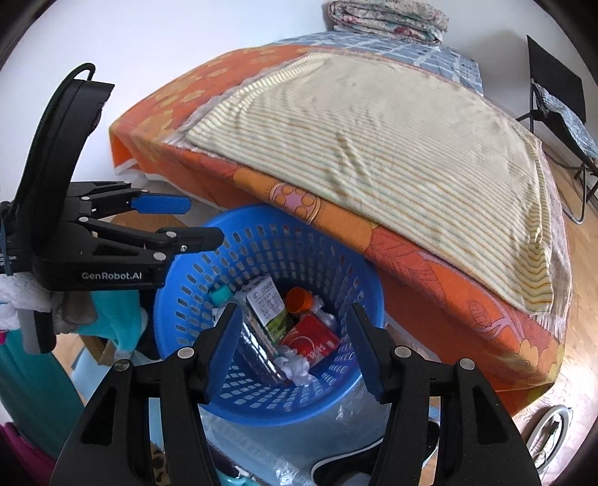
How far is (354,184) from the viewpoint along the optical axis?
211 millimetres

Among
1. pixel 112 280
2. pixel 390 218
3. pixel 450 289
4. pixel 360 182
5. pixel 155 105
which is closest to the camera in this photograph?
pixel 112 280

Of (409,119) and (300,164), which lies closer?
(300,164)

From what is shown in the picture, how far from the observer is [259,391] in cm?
28.0

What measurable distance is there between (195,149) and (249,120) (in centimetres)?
8.6

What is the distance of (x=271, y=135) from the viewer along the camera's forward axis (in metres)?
0.260

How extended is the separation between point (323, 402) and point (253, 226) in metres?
0.228

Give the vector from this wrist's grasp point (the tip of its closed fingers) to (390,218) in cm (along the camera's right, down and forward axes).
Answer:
(8.3, -6.2, 6.0)

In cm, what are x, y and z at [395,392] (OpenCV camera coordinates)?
(3.4, 4.9, 6.1)

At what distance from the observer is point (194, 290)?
0.294 m

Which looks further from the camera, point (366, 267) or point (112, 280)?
point (366, 267)

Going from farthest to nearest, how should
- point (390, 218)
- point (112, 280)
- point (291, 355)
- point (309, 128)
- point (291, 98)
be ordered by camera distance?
point (291, 355), point (291, 98), point (309, 128), point (390, 218), point (112, 280)

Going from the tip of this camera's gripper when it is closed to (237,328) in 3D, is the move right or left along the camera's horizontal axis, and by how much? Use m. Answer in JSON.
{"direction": "left", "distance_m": 0.028}

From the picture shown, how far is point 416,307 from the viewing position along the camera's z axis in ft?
0.720

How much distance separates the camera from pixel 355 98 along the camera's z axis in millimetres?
292

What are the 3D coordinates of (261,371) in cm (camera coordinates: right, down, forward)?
(-5.4, 20.0, 33.3)

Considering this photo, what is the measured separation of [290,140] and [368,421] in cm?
48.3

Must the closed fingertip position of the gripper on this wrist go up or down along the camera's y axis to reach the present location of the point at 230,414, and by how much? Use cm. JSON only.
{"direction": "down", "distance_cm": 11.4}

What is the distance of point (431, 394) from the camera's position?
6.1 centimetres

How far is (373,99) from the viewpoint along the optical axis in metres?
0.288

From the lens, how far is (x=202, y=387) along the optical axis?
0.062m

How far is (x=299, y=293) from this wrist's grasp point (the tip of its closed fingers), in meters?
0.271

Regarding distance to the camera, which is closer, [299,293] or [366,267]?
[366,267]

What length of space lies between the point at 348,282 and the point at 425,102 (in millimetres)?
325

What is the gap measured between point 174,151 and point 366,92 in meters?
0.321

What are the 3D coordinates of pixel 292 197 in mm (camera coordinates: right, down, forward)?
(-2, -47, 214)

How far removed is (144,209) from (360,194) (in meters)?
0.195
